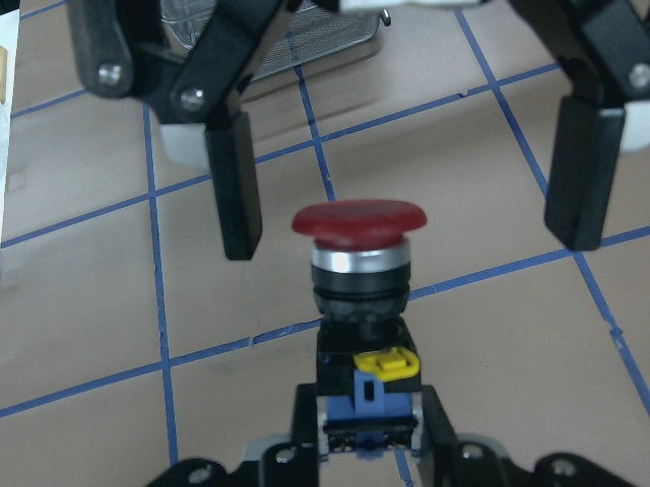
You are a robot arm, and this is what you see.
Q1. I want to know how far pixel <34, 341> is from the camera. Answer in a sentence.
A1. Seen from the camera, pixel <34, 341> lies at a depth of 60.5 cm.

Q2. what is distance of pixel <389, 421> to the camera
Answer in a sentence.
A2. Pixel <389, 421> sits 13.5 cm from the camera.

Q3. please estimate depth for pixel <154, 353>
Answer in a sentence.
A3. The camera sees pixel <154, 353> at a depth of 56.2 cm.

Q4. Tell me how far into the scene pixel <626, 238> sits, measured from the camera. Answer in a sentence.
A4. Pixel <626, 238> sits 49.8 cm from the camera.

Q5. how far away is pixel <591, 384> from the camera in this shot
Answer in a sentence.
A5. The depth at pixel <591, 384> is 45.5 cm.

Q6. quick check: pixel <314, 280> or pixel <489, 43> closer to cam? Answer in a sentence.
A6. Pixel <314, 280> and pixel <489, 43> differ in depth, and the closer of them is pixel <314, 280>.

